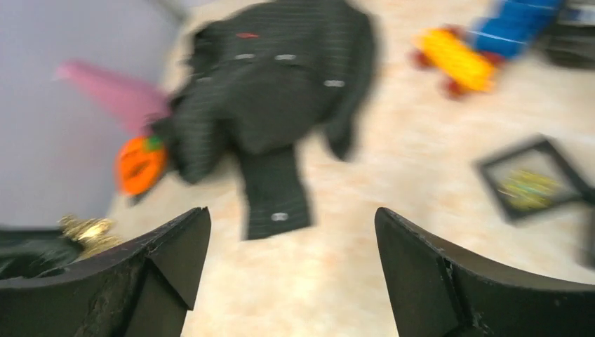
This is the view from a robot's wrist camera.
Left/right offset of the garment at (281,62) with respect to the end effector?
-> Left: 0.019 m.
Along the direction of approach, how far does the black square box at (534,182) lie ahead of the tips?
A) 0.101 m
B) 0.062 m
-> A
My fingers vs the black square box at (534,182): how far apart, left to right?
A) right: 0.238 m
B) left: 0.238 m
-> A
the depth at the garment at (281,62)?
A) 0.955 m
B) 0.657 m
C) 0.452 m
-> C
